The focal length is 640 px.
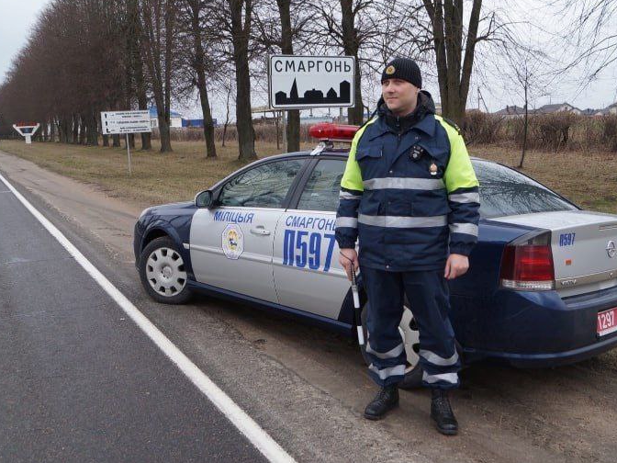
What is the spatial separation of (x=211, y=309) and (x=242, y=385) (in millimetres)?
1919

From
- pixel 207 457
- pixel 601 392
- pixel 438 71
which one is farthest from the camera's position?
pixel 438 71

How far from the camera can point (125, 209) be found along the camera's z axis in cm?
1397

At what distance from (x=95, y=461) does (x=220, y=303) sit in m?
2.97

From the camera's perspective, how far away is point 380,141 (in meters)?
3.39

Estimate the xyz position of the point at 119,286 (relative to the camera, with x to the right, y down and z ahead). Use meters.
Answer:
(-2.01, 0.58, 6.86)

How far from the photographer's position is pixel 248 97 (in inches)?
1038

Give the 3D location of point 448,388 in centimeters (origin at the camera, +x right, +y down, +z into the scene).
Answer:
(78, 87, 351)

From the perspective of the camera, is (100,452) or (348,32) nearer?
(100,452)

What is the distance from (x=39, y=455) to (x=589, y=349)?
3053 mm

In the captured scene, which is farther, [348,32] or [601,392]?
[348,32]

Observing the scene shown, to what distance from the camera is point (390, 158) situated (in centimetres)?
334

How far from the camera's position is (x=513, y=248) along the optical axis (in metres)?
3.47

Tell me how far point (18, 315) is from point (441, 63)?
1232 cm

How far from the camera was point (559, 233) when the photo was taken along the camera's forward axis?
3518 millimetres

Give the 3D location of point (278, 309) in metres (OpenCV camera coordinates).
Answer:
(-0.23, 0.60, 4.91)

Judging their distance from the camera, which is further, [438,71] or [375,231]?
[438,71]

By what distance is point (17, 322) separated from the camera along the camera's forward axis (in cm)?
563

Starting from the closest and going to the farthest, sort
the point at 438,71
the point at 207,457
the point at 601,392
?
the point at 207,457, the point at 601,392, the point at 438,71

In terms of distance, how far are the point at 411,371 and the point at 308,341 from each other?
48.6 inches

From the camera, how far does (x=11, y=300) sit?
6379mm

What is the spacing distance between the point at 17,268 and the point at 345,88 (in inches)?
200

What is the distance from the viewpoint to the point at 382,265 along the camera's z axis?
3.41 metres
